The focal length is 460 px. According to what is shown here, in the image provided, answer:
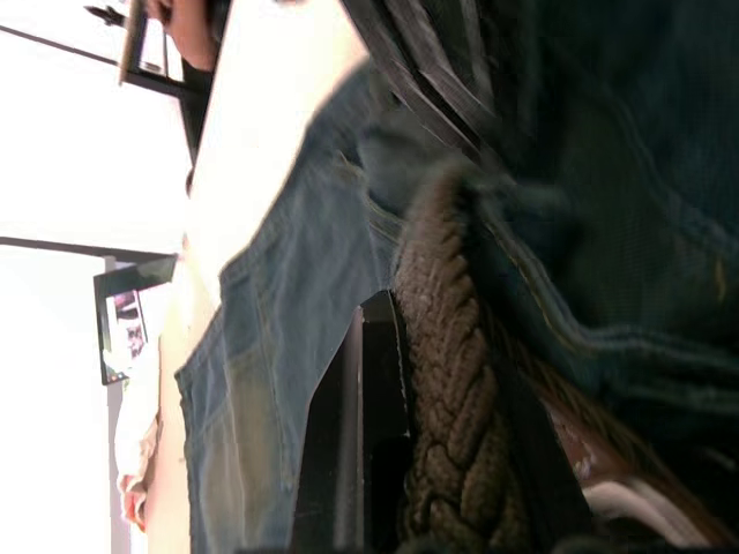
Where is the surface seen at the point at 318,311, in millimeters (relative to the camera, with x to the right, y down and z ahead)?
(-27, 19, 251)

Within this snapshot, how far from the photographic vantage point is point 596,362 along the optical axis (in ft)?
0.304

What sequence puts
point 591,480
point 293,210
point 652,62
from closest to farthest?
point 591,480 → point 652,62 → point 293,210

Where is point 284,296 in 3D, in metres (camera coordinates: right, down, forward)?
(-0.052, 0.012, 0.286)

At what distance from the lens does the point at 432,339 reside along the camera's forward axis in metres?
0.068

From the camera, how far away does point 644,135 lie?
0.105 m

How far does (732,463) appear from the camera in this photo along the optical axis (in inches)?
3.30

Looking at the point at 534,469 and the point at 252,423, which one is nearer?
the point at 534,469

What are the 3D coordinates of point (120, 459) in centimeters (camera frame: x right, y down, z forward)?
(-33.1, 24.5, 60.8)

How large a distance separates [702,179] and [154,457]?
66.5 centimetres

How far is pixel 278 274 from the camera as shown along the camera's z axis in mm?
295

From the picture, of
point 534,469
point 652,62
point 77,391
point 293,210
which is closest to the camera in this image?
point 534,469

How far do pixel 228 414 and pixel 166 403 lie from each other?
25.8 cm

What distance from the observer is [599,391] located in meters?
0.091

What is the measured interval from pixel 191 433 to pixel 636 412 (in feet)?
1.442

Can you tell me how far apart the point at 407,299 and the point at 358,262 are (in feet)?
0.479

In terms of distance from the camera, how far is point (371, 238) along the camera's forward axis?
20.6 cm

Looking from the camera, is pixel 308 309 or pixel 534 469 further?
pixel 308 309

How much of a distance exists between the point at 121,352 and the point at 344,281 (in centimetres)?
72.8

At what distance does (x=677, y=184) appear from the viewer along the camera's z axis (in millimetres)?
98

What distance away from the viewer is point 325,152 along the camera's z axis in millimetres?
254

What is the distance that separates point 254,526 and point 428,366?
0.286 metres
